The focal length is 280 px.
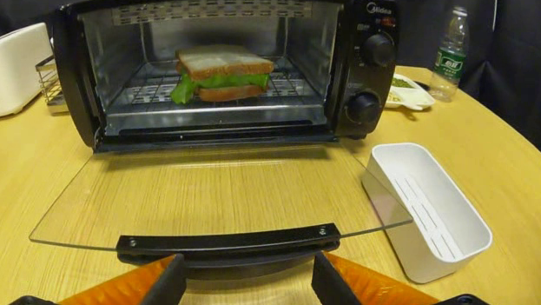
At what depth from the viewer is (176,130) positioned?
10.86 inches

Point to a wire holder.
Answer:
(49, 82)

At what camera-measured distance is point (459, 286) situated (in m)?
0.17

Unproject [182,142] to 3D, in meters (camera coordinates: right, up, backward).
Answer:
(-0.091, 0.012, -0.279)

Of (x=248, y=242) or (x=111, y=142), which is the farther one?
(x=111, y=142)

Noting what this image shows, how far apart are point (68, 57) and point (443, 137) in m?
0.47

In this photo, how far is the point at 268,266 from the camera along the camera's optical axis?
0.16 meters

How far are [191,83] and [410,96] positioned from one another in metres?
0.36

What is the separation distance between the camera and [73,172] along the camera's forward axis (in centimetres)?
25.2

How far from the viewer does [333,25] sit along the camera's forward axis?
233 millimetres

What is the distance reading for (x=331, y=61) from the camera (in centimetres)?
25.5

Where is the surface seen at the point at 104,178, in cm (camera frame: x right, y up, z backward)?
(-17.2, -3.3, -25.2)

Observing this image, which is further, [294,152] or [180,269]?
[294,152]

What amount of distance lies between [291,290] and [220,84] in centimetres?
24.2

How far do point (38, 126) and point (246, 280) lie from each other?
39.7 centimetres

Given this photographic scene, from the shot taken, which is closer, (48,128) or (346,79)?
(346,79)

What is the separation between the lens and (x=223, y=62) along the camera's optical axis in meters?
0.29

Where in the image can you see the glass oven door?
[214,196]

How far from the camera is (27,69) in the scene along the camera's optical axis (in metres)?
0.34
